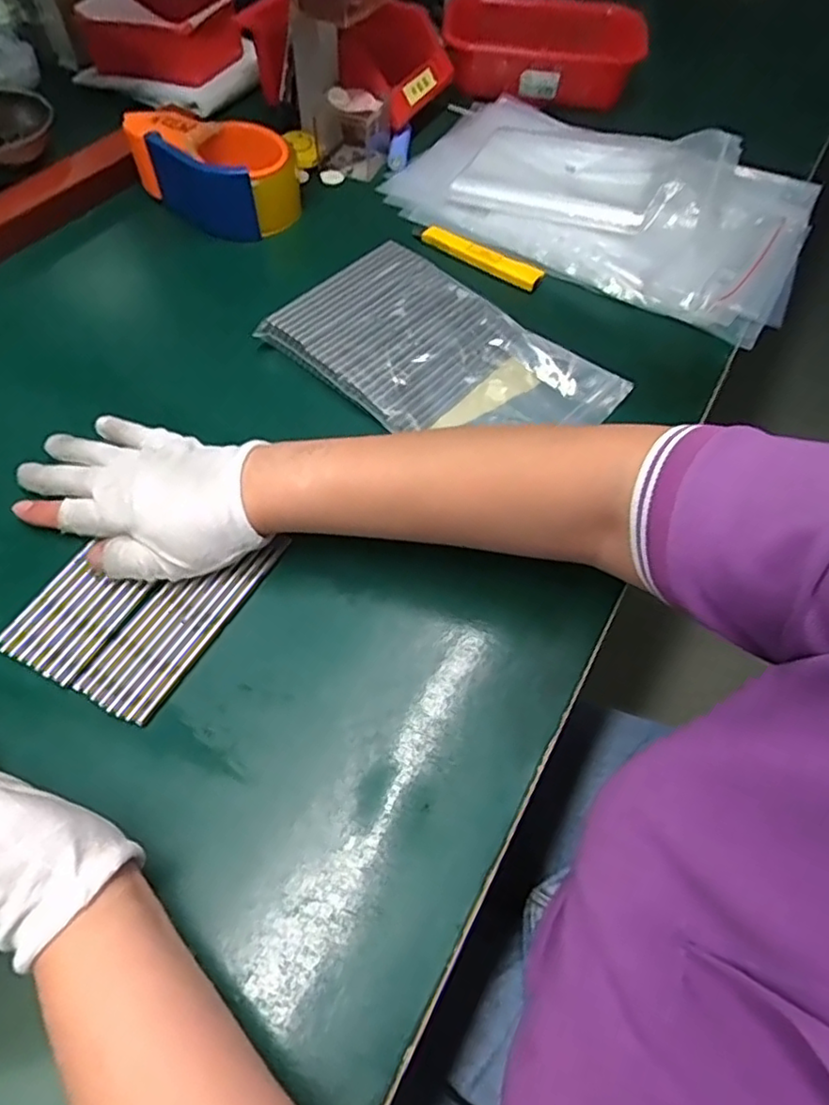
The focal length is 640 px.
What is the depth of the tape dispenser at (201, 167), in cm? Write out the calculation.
Opposite edges: (131, 154), (300, 186)
Real span across the view ≈ 15.3 cm
Span in pixels = √((300 - 131)² + (186 - 154)²) = 172 px
Distance from the camera = focal length · real span / span in pixels = 640 · 15.3 / 172 = 56.9 cm
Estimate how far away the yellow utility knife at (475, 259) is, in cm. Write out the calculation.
Opposite edges: (421, 232), (540, 283)
Real span across the view ≈ 11.3 cm
Span in pixels = √((540 - 421)² + (283 - 232)²) = 129 px
Distance from the camera = focal length · real span / span in pixels = 640 · 11.3 / 129 = 56.1 cm
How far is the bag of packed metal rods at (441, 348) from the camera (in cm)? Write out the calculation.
Opposite edges: (254, 333), (630, 390)
Real span across the view ≈ 28.3 cm
Span in pixels = √((630 - 254)² + (390 - 333)²) = 380 px
Distance from the camera = focal length · real span / span in pixels = 640 · 28.3 / 380 = 47.7 cm
